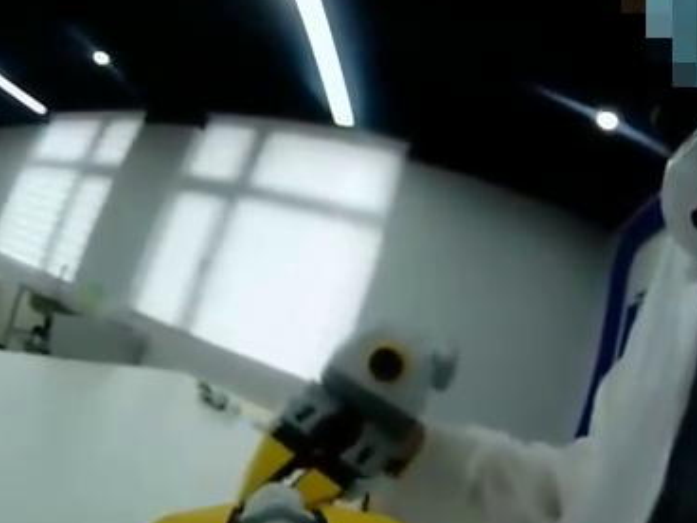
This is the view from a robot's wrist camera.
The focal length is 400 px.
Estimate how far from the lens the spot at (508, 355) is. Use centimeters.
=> 226.2 cm
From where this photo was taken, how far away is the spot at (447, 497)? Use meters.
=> 0.309 m
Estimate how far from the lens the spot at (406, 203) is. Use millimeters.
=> 2586 mm
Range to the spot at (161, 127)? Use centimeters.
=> 297.6 cm
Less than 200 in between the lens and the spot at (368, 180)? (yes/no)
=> yes
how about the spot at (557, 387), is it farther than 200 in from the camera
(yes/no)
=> no
